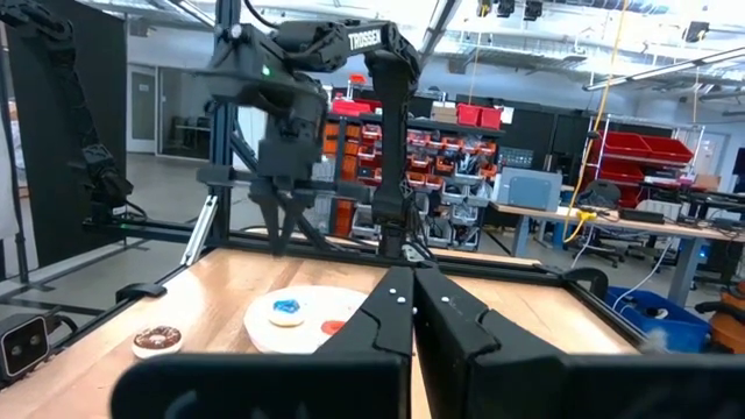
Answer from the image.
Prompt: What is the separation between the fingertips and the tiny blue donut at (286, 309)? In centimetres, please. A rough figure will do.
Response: Measured at the fingertips, my distance to the tiny blue donut at (286, 309) is 44 centimetres.

